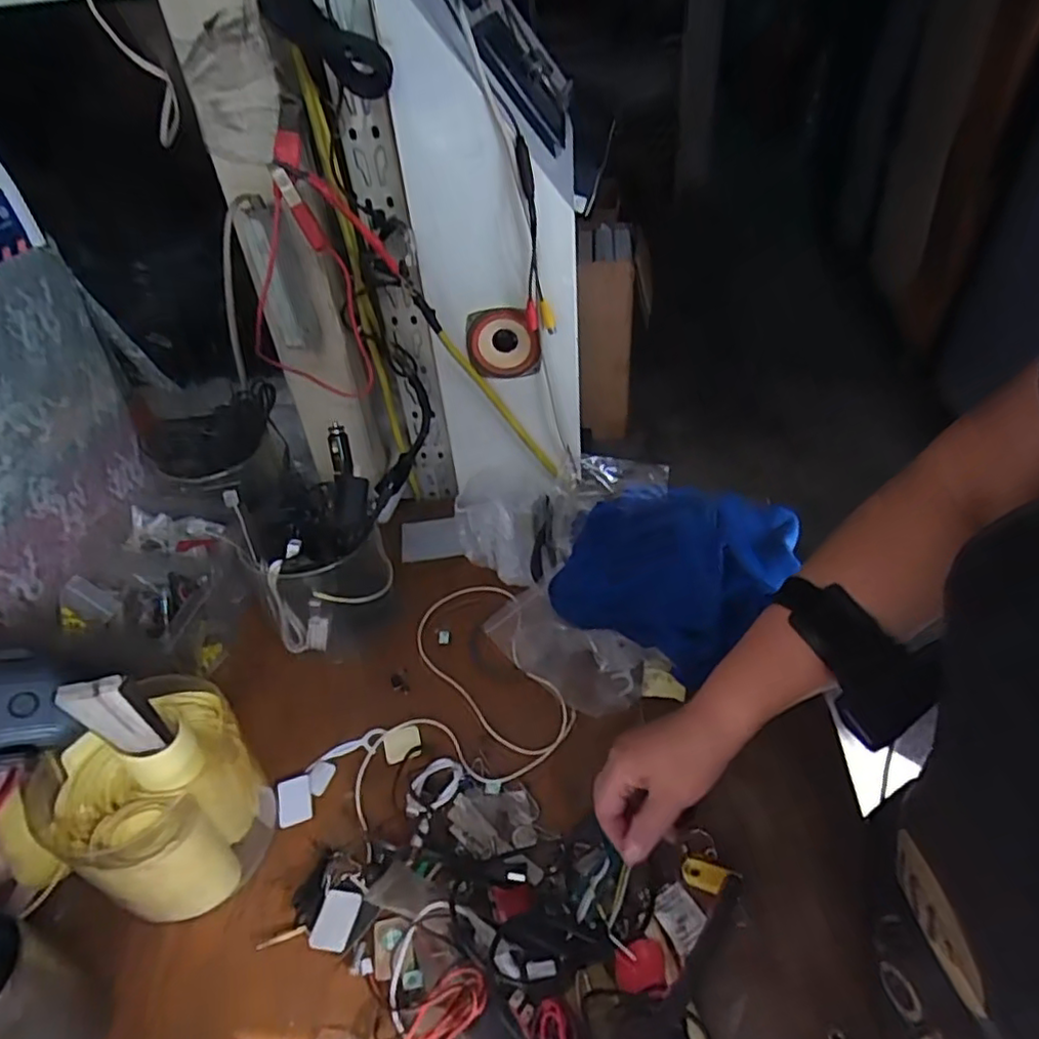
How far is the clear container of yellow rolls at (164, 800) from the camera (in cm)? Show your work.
Opposite edges: (22, 797), (274, 797)
True size ≈ 18.3 cm
Size in pixels = 274 - 22 = 252 px
Focal length ≈ 650 px
Distance = focal length × true size / size in pixels = 650 × 18.3 / 252 = 47.2 cm
